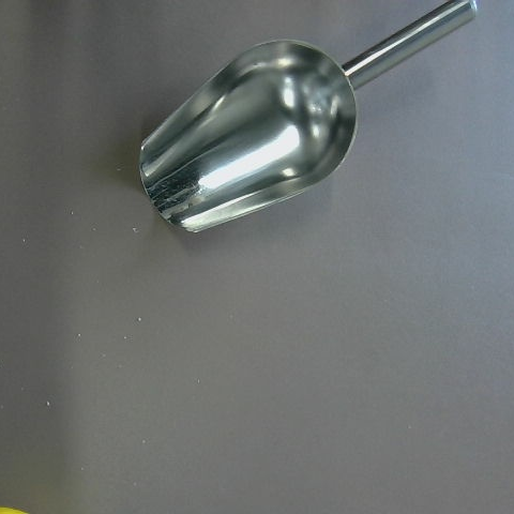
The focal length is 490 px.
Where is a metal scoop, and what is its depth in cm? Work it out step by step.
Position in the image: (250, 133)
Edges: (277, 41), (345, 155)
Span in pixels = √((345 - 277)² + (155 - 41)²) = 133 px
True span ≈ 8.6 cm
Depth = focal length × true span / span in pixels = 490 × 8.6 / 133 = 31.7 cm
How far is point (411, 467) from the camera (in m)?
0.38
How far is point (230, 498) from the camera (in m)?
0.36
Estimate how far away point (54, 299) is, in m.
0.34
